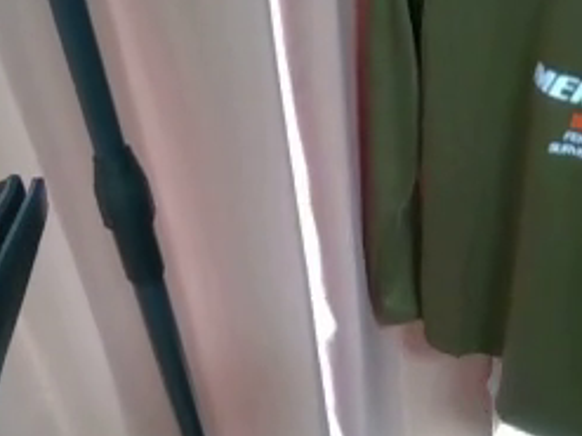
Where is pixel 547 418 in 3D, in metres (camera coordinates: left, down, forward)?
(-0.212, 0.166, 0.638)

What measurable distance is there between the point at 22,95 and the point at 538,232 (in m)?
0.373

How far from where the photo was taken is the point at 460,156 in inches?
21.85

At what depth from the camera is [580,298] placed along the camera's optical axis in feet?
1.799

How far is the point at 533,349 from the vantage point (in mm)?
600

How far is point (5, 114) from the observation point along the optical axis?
21.07 inches

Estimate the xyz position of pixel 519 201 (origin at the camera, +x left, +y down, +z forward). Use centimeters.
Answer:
(-16.1, -1.2, 54.6)

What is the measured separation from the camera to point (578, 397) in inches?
23.83

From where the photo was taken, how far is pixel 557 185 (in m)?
0.513

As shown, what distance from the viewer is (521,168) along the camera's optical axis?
528 mm

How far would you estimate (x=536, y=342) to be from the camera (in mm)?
593

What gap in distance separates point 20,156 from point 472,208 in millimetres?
335

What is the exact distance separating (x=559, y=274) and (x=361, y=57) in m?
0.209

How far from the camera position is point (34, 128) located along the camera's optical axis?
55.1 centimetres

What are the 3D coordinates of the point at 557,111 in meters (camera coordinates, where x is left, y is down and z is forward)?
(-0.166, -0.066, 0.484)
